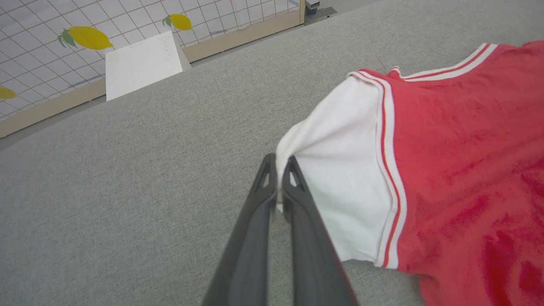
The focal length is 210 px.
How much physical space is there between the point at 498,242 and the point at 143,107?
1.189 feet

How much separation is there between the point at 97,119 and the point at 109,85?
40.5 centimetres

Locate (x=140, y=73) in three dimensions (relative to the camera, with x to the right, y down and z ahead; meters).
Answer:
(-0.363, -0.221, 0.567)

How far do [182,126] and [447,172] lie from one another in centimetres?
25.7

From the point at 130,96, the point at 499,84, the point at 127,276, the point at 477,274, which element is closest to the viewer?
the point at 477,274

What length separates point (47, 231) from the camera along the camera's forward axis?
197mm

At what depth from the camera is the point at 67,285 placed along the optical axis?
0.174 metres

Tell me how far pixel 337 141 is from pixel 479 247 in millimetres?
137

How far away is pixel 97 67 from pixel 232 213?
2.511 ft

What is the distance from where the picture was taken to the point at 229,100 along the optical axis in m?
0.241

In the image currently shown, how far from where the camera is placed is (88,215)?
19.7cm

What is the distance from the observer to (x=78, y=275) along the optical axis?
0.177m

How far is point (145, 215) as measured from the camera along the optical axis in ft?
0.627

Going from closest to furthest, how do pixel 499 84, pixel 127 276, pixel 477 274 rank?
pixel 477 274, pixel 127 276, pixel 499 84

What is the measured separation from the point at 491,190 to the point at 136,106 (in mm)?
373

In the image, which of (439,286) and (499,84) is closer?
(439,286)

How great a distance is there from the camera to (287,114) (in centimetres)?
22.2

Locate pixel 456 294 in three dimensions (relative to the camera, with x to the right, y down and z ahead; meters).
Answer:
(0.130, 0.100, 0.144)

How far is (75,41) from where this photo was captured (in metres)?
0.556

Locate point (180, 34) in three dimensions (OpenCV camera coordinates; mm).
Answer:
(-298, -385, 664)

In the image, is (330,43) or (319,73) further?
(330,43)

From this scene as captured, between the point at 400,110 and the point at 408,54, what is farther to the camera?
the point at 408,54

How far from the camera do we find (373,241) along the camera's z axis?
0.154 m
